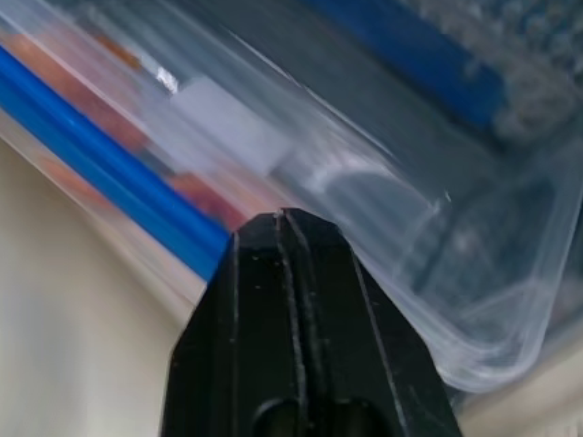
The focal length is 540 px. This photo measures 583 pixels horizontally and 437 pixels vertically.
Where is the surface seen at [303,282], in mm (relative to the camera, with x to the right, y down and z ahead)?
(1, 8, 71)

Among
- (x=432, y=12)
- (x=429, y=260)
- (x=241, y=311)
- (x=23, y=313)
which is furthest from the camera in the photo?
(x=432, y=12)

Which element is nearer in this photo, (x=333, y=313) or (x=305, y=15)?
(x=333, y=313)

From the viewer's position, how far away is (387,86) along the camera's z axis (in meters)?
0.290

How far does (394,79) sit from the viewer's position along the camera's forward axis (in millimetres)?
295

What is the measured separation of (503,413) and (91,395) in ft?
0.390

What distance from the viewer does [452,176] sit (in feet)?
0.860

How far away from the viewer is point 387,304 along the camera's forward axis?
0.234 feet

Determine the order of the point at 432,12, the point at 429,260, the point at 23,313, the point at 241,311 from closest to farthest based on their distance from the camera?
the point at 241,311 < the point at 23,313 < the point at 429,260 < the point at 432,12

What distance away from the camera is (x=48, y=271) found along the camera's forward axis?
0.611 feet

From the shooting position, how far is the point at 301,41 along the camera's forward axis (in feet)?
0.944

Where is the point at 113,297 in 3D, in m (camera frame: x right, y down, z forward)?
(-0.064, 0.028, 0.191)

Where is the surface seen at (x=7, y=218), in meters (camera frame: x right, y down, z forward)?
(-0.104, 0.000, 0.191)

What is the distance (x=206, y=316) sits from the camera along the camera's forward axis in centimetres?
6.7

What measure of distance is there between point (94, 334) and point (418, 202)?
0.145 meters

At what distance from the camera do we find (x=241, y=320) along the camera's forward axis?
0.208 ft

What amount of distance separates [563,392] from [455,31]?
20.0cm

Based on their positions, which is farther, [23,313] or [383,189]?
[383,189]

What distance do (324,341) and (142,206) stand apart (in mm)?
65

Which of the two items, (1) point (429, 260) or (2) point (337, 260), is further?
(1) point (429, 260)

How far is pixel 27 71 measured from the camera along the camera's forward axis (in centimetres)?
12.4

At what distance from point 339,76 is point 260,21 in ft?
0.176
